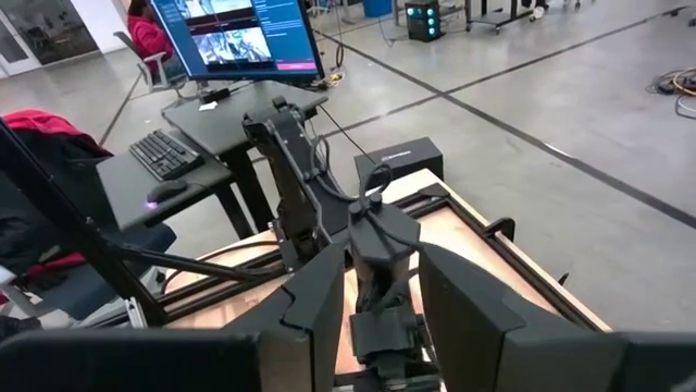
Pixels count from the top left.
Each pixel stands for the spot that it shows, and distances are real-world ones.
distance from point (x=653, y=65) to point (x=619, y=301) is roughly 2.75 meters
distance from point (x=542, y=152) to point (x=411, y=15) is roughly 3.45 meters
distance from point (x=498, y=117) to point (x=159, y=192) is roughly 2.69 meters
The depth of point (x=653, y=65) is 3.11 meters.
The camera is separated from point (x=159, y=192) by 1.07 meters.
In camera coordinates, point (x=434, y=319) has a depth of 0.09 meters.
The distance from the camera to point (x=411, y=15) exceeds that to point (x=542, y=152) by 2.56 meters.
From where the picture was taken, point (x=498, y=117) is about 2.94 meters away.
